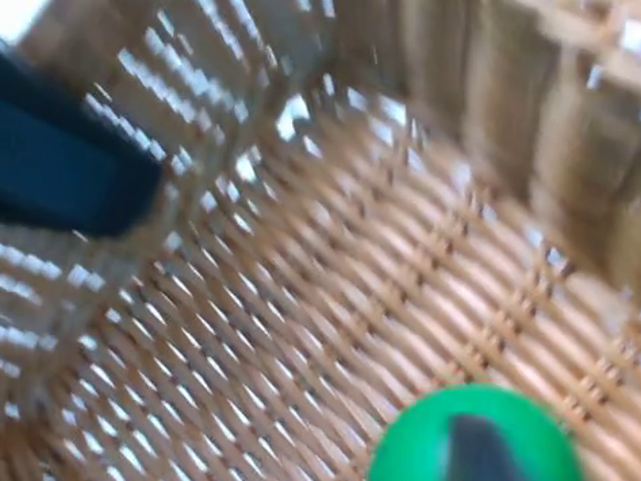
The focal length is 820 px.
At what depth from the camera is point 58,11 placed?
0.651 feet

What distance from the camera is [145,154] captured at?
0.20 metres

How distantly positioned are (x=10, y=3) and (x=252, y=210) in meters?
0.16

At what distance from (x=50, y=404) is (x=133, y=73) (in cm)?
12.0

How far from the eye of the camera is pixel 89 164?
0.621 feet

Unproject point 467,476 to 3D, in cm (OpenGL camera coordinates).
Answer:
(1.7, -2.8, -9.9)

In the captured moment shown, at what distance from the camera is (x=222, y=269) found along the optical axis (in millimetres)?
273

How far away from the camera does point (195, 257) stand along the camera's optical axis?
0.907 ft

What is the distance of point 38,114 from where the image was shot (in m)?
0.18

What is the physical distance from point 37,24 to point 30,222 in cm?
4.9

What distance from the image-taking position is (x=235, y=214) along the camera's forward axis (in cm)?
27.5

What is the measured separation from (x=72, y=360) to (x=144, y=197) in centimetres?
10.0

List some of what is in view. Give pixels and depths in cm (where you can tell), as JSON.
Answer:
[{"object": "basket floor", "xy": [254, 364], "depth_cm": 26.4}, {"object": "green ball", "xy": [415, 477]}]

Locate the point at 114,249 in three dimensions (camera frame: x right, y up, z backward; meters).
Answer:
(-0.067, -0.003, -0.264)

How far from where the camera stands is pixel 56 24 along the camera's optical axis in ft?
0.65
